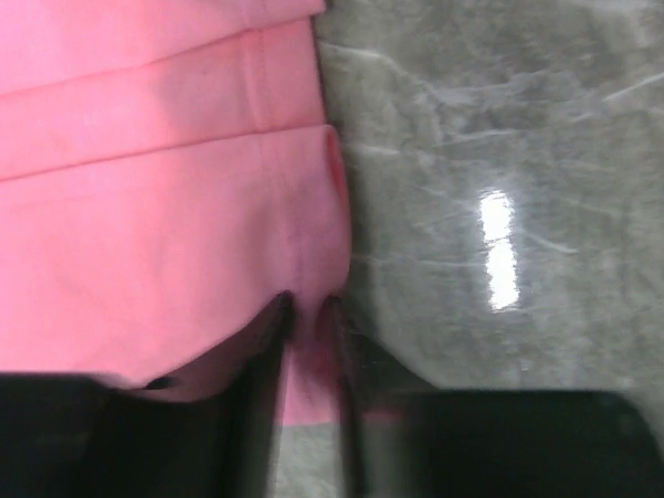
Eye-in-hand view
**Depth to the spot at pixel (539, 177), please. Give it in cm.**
It's 13.7 cm away.

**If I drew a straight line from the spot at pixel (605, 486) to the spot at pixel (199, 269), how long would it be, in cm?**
Close to 14.3 cm.

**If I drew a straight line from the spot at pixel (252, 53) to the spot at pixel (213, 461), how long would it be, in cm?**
They're about 12.4 cm apart.

